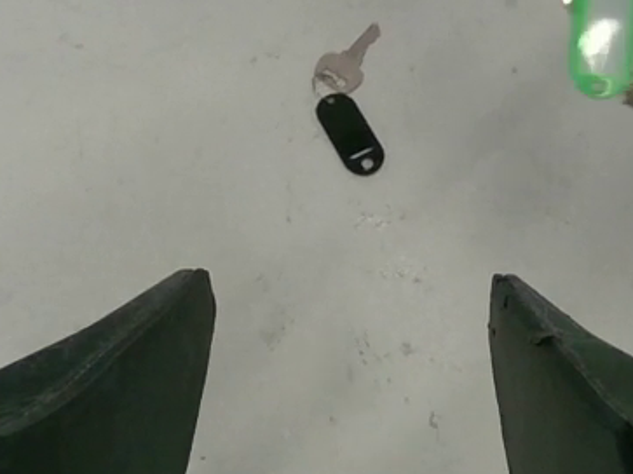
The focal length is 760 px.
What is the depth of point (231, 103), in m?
0.380
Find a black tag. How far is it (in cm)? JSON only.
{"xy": [339, 114], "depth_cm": 39.1}
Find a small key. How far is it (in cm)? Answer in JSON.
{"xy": [339, 65], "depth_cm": 40.9}
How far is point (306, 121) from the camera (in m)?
0.388
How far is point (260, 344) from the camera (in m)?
0.330
